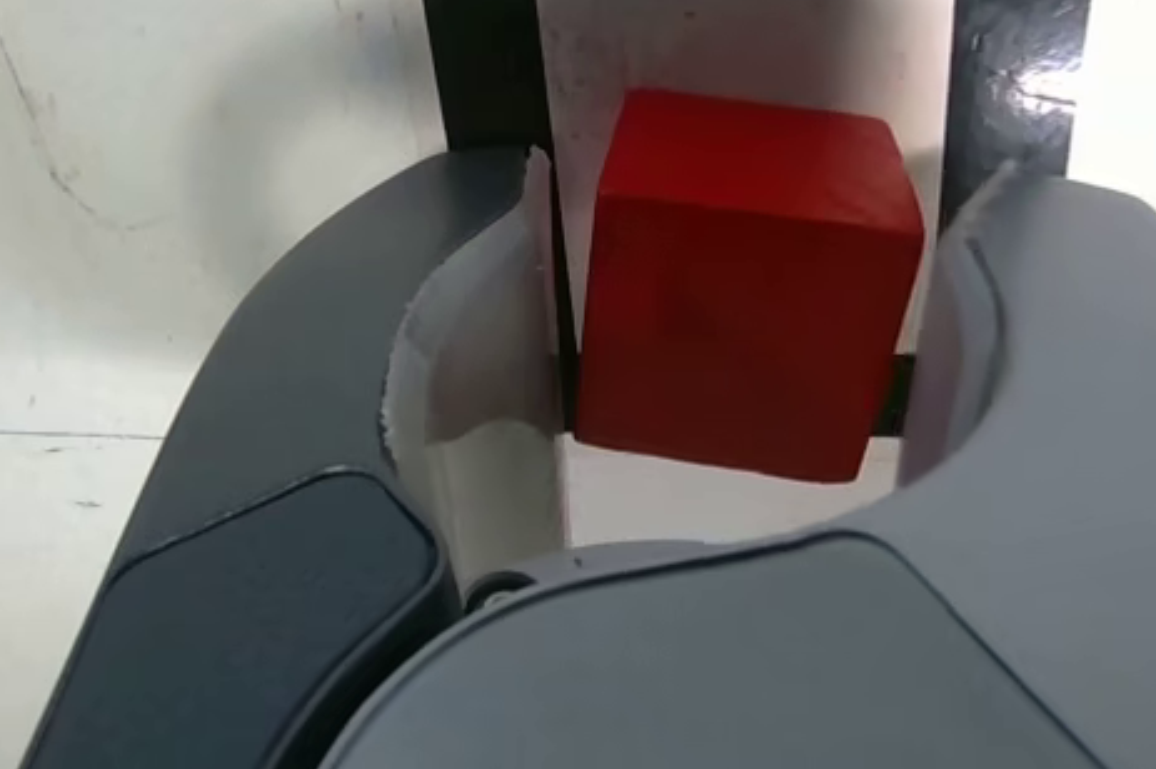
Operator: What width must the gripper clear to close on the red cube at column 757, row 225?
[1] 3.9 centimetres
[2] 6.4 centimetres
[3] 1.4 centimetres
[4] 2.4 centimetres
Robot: 1
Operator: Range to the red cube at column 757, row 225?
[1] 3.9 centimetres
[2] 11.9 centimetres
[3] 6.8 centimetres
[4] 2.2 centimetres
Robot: 2
